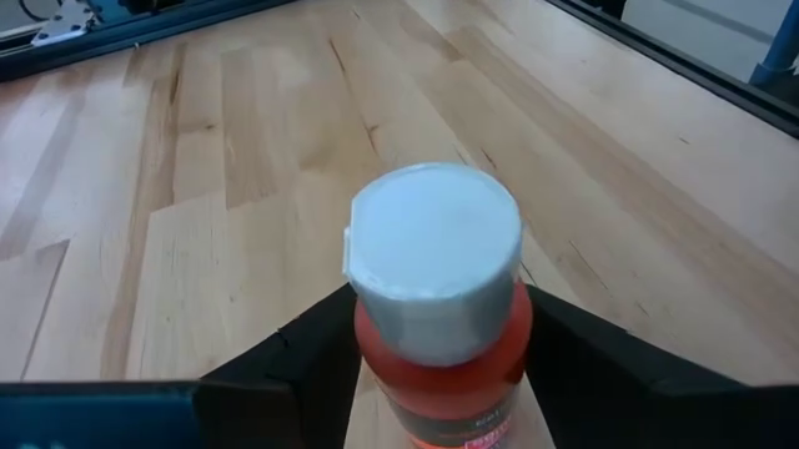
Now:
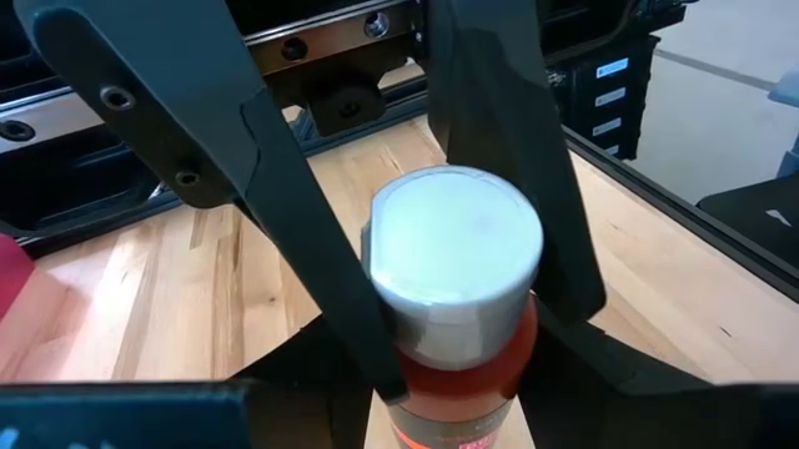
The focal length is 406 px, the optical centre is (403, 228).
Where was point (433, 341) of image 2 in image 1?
moved
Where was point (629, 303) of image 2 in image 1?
[588, 118]
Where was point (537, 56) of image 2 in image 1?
moved
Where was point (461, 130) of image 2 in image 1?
moved
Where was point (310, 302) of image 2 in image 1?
[251, 127]
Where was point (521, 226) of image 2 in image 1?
moved
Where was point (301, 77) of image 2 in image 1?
out of view
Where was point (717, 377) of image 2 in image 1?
[668, 171]
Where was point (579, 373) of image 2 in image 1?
on the gripper
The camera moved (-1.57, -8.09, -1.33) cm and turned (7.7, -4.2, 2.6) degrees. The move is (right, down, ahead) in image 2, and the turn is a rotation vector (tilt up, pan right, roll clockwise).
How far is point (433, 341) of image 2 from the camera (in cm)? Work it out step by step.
In image 1: it moved, so can't triangulate
Depth by eye ≈ 6.4 cm
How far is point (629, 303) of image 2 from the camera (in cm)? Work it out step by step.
In image 1: (588, 118)
Lens distortion: small
With the camera's turn undone = (588, 118) rotated by (-7.7, 4.2, -2.6) degrees = (615, 163)
Shift in y = 163 - 303 = -140 px
Pixels from centre = 163 - 228 = -65 px
Depth = (focal length * move down - pixels from centre * move ahead) / shift = (406 * (-8.09) - (-65) * (-1.33)) / (-140) = (-3284.54 - 86.45) / (-140) = -3370.99 / (-140) = 24.1 cm
